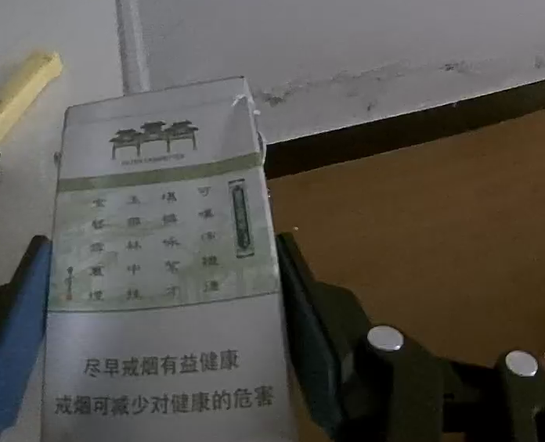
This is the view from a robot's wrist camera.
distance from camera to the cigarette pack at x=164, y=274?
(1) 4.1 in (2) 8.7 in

(1)

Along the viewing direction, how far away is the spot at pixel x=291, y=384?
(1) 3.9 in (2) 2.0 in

(1)

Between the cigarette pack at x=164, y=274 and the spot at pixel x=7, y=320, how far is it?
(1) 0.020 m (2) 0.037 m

(2)

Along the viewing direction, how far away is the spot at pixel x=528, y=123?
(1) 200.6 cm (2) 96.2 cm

(2)

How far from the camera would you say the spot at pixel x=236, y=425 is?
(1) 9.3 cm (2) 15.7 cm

(1)

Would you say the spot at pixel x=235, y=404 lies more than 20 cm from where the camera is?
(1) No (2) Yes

(1)

